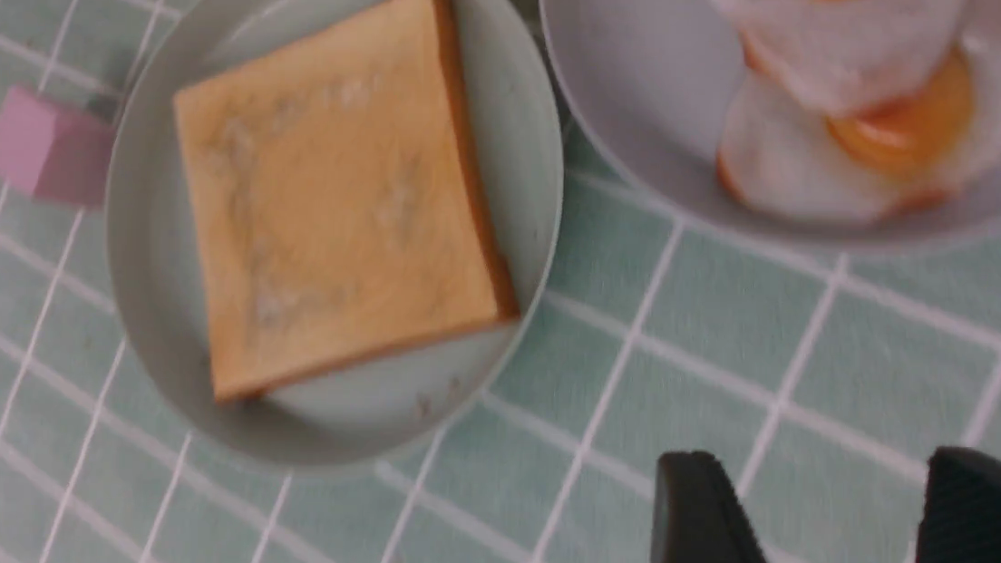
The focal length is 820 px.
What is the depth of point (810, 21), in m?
0.244
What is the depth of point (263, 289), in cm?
29.3
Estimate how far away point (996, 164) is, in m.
0.224
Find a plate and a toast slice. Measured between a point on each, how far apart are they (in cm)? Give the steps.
Plate: pixel (330, 422), depth ~ 29.9 cm
Toast slice: pixel (354, 264), depth ~ 28.0 cm
Offset across the image ~ 5.8 cm
Depth offset = 29.9 - 28.0 = 1.9 cm
Straight-line distance = sqrt(offset across the image**2 + depth offset**2) = sqrt(5.8**2 + 1.9**2) = 6.1 cm
